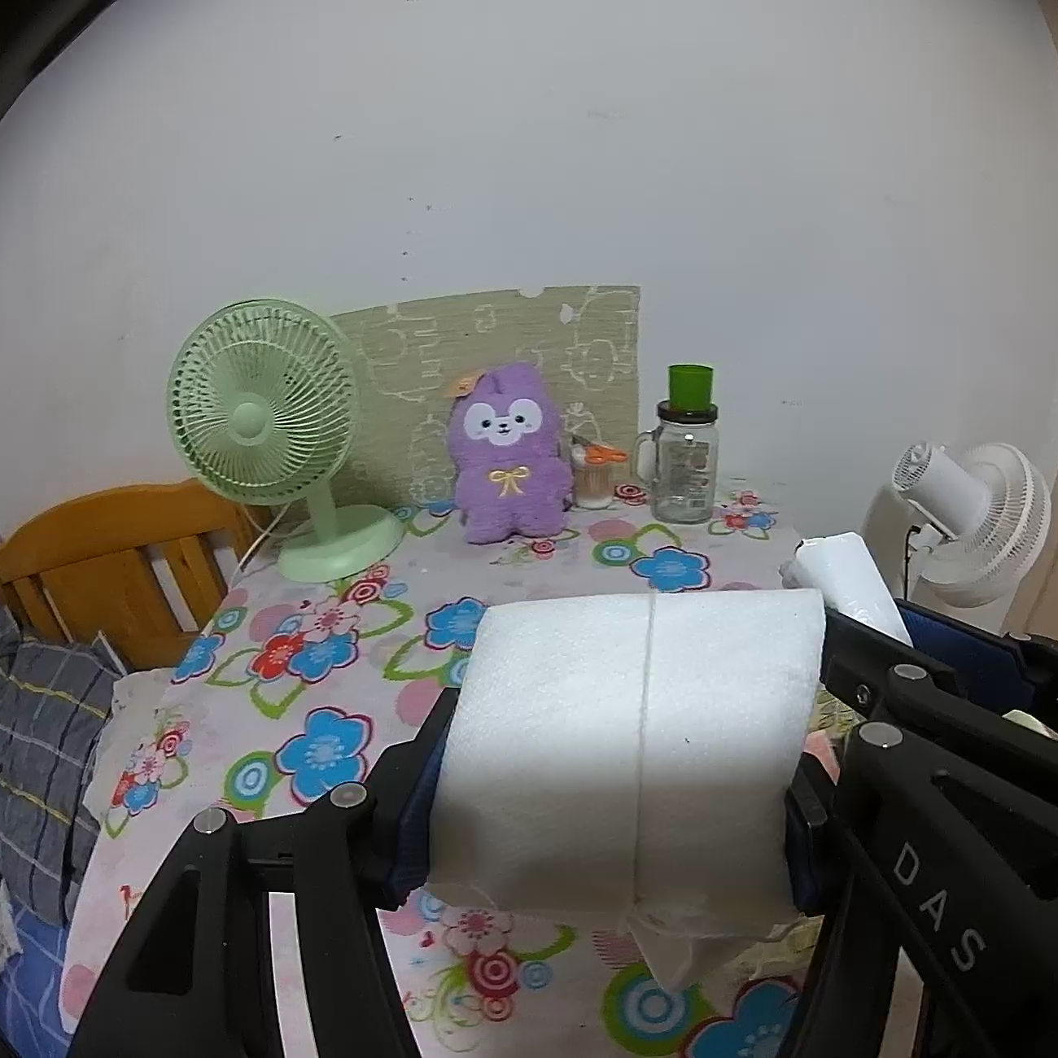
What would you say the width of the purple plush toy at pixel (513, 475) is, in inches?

about 4.9 in

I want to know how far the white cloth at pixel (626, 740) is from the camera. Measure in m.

about 0.078 m

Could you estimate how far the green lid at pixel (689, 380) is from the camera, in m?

about 0.532 m

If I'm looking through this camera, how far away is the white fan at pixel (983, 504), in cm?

about 61.4 cm

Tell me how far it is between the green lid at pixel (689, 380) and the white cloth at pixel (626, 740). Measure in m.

about 0.523 m

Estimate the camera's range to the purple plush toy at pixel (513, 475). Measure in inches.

about 22.0 in

